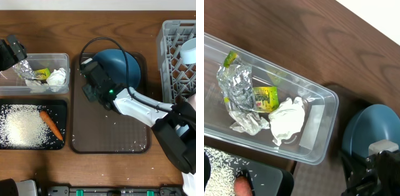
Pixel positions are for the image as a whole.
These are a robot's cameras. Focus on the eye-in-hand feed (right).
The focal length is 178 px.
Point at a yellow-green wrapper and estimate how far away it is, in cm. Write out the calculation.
Pixel: (264, 99)
Edges: (264, 86), (268, 112)
Size in pixels = √((268 − 264)² + (112 − 86)²) = 26 px
True size ≈ 5.3 cm
Distance from the camera = focal length × true size / size in pixels = 178 × 5.3 / 26 = 36.3 cm
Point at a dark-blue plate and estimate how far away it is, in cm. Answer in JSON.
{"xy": [375, 130], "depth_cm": 46.6}
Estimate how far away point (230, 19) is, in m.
0.363
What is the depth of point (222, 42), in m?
0.253
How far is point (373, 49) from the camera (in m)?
0.501
